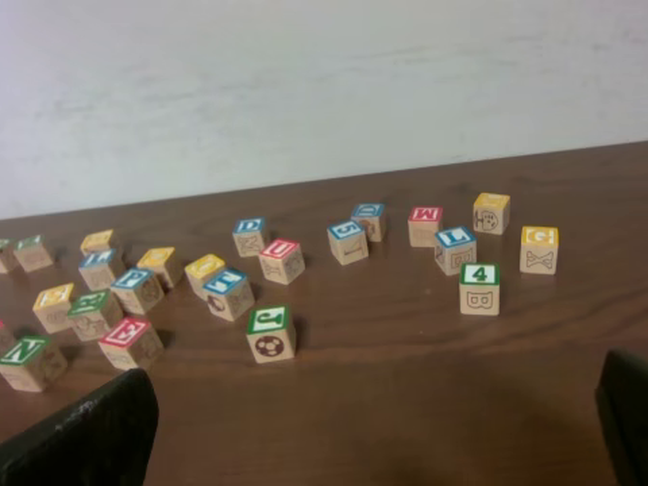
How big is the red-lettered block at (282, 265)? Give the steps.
Actual size ≈ 4.4 cm
Opposite edges: (276, 239), (287, 282)
Size in the image = sqrt((287 - 276)^2 + (282 - 239)^2) = 44 px
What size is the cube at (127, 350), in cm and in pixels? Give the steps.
Actual size ≈ 4.1 cm
Opposite edges: (112, 364), (153, 328)
Size in the image = sqrt((153 - 112)^2 + (364 - 328)^2) = 55 px
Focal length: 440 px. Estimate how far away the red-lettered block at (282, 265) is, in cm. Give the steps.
Distance from the camera = focal length * actual size / size in the image = 440 * 4.4 / 44 = 44.0 cm
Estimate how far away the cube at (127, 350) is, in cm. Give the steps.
Distance from the camera = focal length * actual size / size in the image = 440 * 4.1 / 55 = 32.8 cm
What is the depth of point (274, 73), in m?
0.554
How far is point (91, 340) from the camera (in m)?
0.385
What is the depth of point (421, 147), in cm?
60.4
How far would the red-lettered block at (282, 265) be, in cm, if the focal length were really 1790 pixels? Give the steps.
Distance from the camera = focal length * actual size / size in the image = 1790 * 4.4 / 44 = 179.0 cm
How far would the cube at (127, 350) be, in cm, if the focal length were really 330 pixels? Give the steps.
Distance from the camera = focal length * actual size / size in the image = 330 * 4.1 / 55 = 24.6 cm
